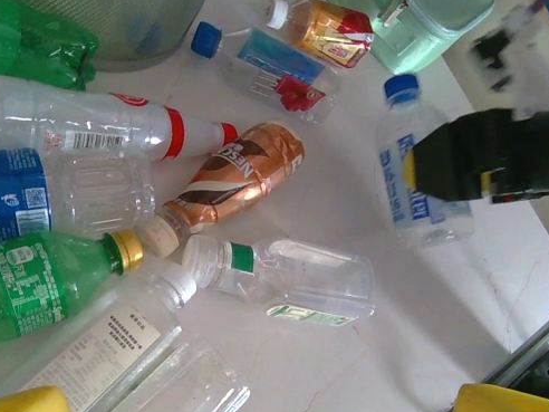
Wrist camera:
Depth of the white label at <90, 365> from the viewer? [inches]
10.1 inches.
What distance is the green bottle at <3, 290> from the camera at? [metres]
0.247 metres.
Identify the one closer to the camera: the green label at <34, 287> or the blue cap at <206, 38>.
The green label.
